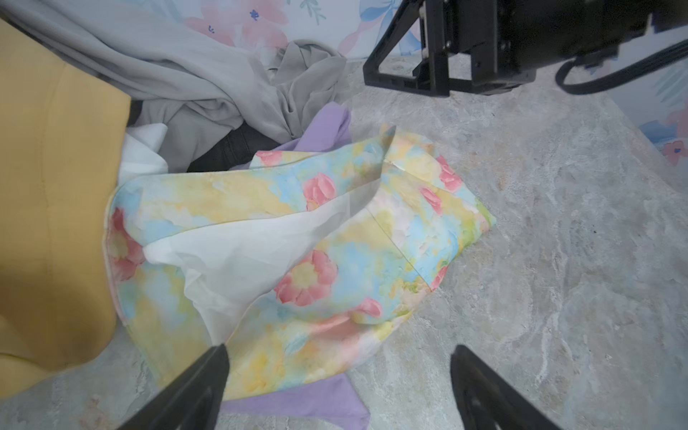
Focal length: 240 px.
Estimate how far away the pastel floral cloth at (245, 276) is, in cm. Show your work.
True size ≈ 32.3 cm
Opposite edges: (114, 302), (487, 230)
Size in the image = sqrt((487 - 114)^2 + (302 - 230)^2) = 380 px
Distance = focal length * true size / size in the image = 240 * 32.3 / 380 = 20.4 cm
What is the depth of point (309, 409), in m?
0.230
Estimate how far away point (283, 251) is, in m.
0.189
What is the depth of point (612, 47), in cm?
12.6
